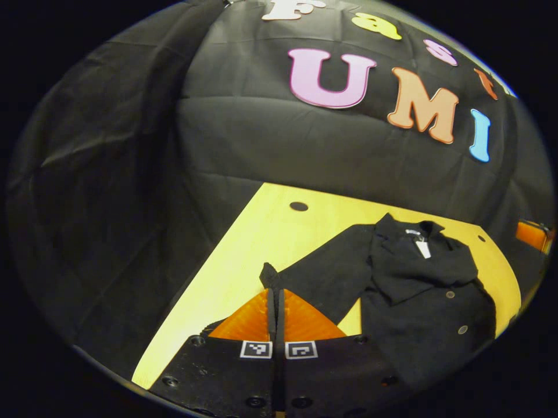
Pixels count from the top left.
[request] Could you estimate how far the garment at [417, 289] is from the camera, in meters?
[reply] That's 0.222 m.
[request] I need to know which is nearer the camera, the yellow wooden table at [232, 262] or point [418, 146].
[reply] Pretty sure it's the yellow wooden table at [232, 262].
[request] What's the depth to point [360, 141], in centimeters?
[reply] Roughly 54.6 cm from the viewpoint.
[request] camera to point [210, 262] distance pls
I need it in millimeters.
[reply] Point [210, 262] sits about 275 mm away.
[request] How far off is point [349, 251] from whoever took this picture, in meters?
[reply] 0.336 m or so.
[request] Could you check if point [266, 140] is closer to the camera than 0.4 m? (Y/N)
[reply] N
